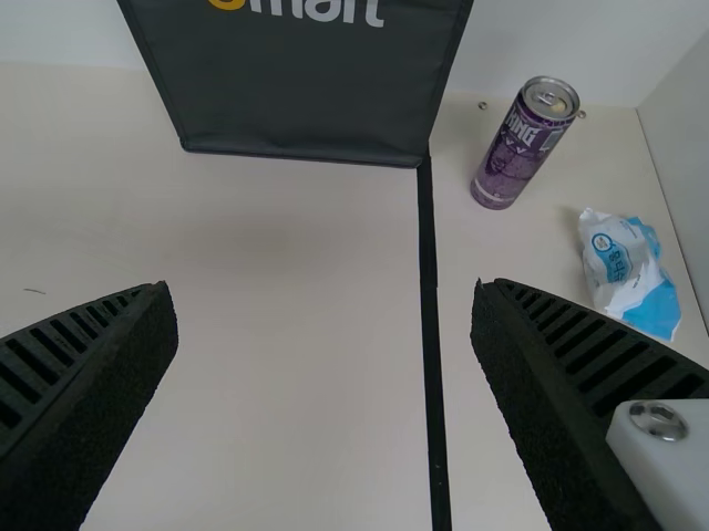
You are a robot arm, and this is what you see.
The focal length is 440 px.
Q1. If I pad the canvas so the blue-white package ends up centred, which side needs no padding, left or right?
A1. Left

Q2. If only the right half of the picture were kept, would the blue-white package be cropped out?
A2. No

